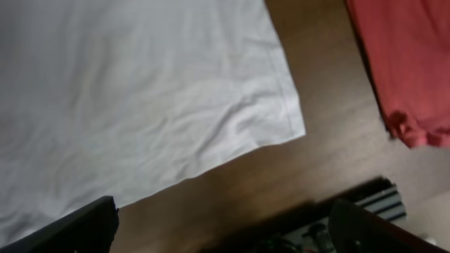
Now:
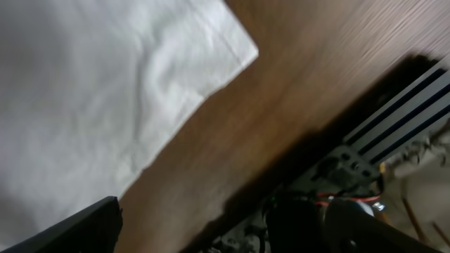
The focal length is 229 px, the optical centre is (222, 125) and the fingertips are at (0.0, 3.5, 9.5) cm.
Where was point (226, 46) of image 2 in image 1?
[288, 122]
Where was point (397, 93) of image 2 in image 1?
[369, 196]
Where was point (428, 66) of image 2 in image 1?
[388, 187]
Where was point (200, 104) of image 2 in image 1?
[255, 149]
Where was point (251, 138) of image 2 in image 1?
[270, 190]
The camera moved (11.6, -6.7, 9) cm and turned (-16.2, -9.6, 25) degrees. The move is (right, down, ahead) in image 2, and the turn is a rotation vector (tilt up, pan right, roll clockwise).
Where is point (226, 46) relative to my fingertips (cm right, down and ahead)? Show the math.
Same point in image 1: (288, 122)
Lens distortion: small
With the camera's turn undone = (288, 122) rotated by (16.2, 9.6, -25) degrees = (313, 14)
Shift in x = 313 - 226 = 87 px
Pixels from centre = 313 - 222 = 91 px
Depth = (focal length * move right - pixels from centre * move ahead) / shift = (229 * 11.6 - 91 * 9) / 87 = (2656.4 - 819) / 87 = 1837.4 / 87 = 21.1 cm
Right of the camera = (x - centre x) * depth / focal length = (226 - 222) * 21.1 / 229 = 0.4 cm
Down from the camera = (y - centre y) * depth / focal length = (46 - 125) * 21.1 / 229 = -7.3 cm
Offset = (right, down, depth) - fingertips = (0.4, -7.3, 21.1) - (0.0, 3.5, 9.5) = (0.4, -10.8, 11.6) cm
Is that point where the fingertips would close? no
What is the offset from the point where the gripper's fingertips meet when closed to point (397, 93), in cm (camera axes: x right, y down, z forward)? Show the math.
Same point in image 1: (369, 196)
Lens distortion: small
With the camera's turn undone = (369, 196) rotated by (16.2, 9.6, -25) degrees = (433, 50)
Shift in y = 50 - 93 = -43 px
Pixels from centre = 50 - 125 = -75 px
Depth = (focal length * move down - pixels from centre * move ahead) / shift = (229 * (-6.7) - (-75) * 9) / (-43) = (-1534.3 - (-675)) / (-43) = -859.3 / (-43) = 20.0 cm
Right of the camera ≈ 15.5 cm
Down from the camera ≈ -2.9 cm
Offset = (right, down, depth) - fingertips = (15.5, -2.9, 20.0) - (0.0, 3.5, 9.5) = (15.5, -6.4, 10.5) cm
Is that point where the fingertips would close? no
